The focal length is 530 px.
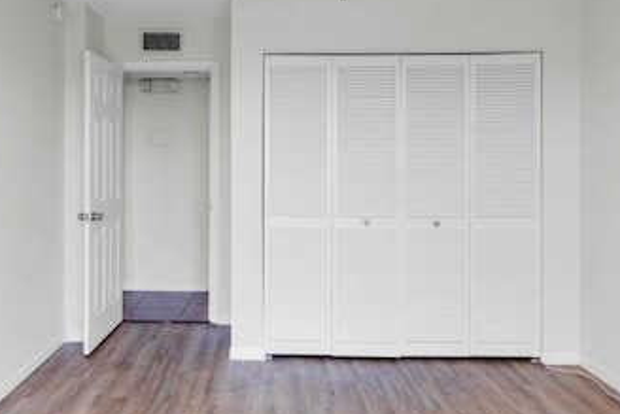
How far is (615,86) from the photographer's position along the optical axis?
338cm

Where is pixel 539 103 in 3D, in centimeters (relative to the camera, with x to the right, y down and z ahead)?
(151, -71, 368)

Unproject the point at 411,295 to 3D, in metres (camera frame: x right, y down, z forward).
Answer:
(0.65, 0.57, 3.74)

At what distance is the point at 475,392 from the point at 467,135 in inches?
62.4

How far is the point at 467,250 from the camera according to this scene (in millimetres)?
3737

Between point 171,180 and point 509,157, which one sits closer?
point 509,157

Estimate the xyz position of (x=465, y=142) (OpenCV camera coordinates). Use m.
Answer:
(1.02, -0.45, 3.66)

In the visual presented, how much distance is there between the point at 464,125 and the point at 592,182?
2.81 feet

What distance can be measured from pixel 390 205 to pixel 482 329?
1030 mm

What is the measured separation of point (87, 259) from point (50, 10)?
1.74 metres

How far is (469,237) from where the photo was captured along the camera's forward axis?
373cm

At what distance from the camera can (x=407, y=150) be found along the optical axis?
3.64 m

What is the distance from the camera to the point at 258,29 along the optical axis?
11.3ft

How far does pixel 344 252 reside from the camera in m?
3.67

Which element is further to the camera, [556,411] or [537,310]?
[537,310]

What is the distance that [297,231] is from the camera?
3624 millimetres

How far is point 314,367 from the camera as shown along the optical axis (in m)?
3.61

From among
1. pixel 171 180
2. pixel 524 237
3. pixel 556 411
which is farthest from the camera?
pixel 171 180

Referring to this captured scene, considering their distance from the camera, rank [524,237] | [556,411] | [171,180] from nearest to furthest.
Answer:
1. [556,411]
2. [524,237]
3. [171,180]

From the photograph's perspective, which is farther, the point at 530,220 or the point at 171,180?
the point at 171,180

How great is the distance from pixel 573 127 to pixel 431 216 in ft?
3.65

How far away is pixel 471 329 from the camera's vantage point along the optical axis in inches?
150

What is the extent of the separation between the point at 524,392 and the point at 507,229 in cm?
99
